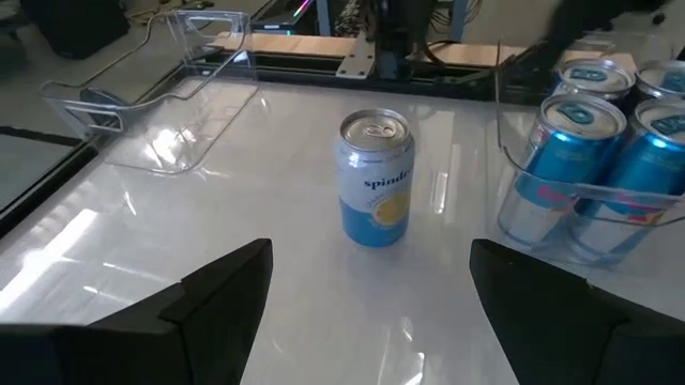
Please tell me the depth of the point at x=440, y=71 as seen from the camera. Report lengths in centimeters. Roughly 53.2 centimeters
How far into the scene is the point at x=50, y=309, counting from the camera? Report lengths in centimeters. Roughly 32.2 centimeters
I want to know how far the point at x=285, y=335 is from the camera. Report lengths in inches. Roughly 11.5 inches
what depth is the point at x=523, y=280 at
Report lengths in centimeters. Roughly 8.0 centimeters
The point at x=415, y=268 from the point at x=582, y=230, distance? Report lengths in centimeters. Roughly 14.2 centimeters
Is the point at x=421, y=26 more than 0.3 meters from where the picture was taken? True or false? True
